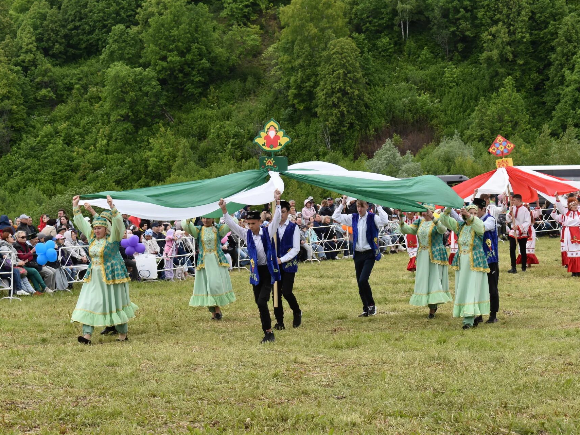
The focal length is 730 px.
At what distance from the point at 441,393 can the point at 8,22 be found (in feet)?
185

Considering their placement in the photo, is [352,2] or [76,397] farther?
[352,2]

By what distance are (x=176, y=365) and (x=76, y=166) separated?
3817 cm

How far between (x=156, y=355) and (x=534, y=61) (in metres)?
47.2

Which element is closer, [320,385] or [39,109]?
[320,385]

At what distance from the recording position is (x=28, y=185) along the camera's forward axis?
43155 millimetres

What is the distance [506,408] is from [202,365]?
351 cm

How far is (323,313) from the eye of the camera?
12339mm

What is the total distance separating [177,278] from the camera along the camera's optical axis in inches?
701

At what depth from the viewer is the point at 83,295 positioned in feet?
33.4

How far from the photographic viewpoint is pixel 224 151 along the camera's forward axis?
149 feet

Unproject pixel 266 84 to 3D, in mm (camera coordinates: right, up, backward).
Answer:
(-1651, 9511, -52488)

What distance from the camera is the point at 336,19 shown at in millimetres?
49128

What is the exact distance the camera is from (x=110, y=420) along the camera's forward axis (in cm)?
645

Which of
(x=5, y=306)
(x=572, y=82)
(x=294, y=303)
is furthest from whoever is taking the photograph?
(x=572, y=82)

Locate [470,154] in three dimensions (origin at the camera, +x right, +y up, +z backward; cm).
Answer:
(926, 323, -3750)

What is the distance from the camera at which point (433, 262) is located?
11977mm

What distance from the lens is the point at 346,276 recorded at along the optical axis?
1743cm

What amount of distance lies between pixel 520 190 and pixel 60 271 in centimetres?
1002

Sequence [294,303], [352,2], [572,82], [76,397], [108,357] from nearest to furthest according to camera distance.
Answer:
[76,397], [108,357], [294,303], [572,82], [352,2]

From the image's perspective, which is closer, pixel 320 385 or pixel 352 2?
pixel 320 385

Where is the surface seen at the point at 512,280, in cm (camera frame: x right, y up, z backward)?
(482, -136, -1587)

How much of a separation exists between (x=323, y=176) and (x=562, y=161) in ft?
88.5
